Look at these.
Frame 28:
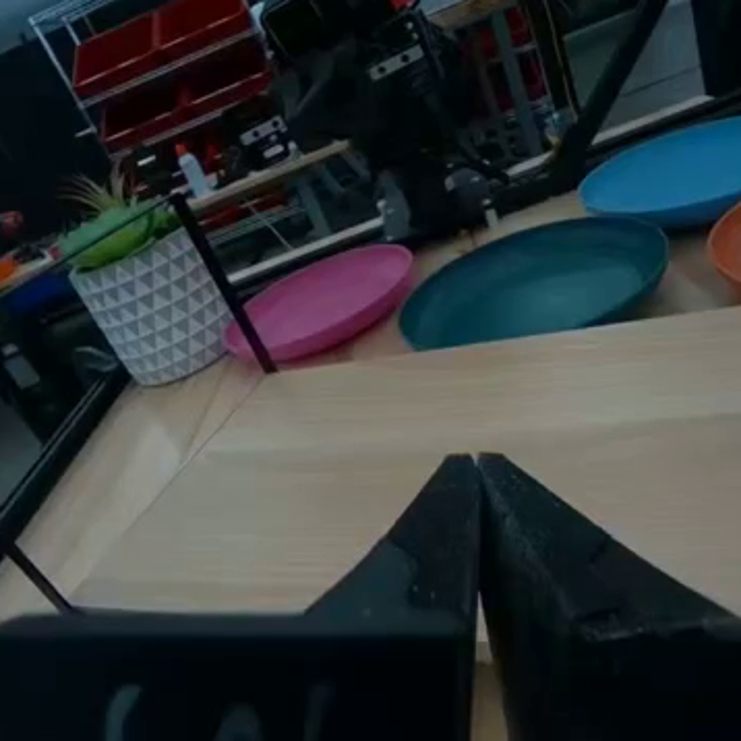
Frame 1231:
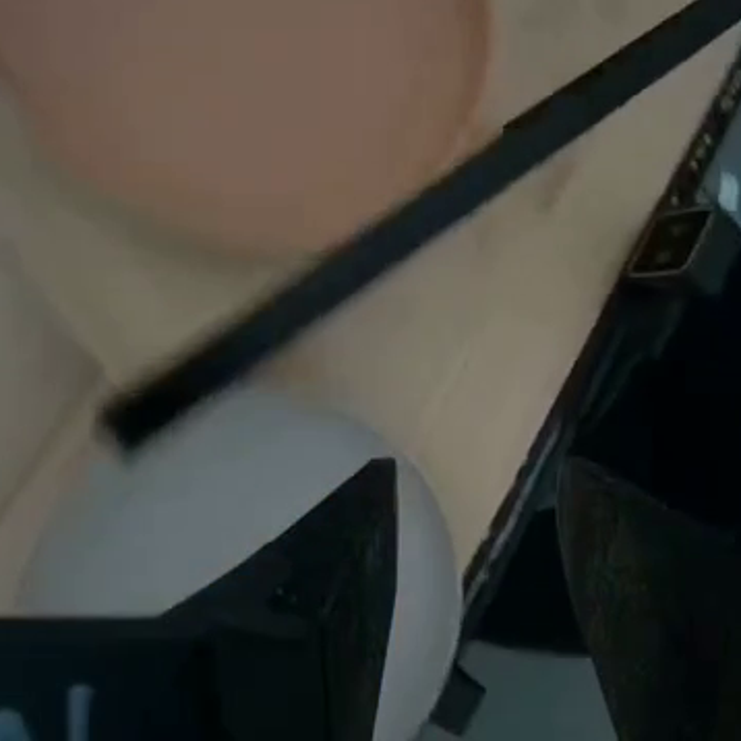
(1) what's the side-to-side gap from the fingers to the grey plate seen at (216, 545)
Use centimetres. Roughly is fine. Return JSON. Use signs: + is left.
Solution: {"left_cm": 10}
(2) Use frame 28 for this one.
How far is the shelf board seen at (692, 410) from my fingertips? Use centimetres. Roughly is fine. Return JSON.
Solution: {"estimate_cm": 20}
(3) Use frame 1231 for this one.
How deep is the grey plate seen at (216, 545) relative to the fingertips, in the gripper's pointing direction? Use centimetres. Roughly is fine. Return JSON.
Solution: {"estimate_cm": 16}
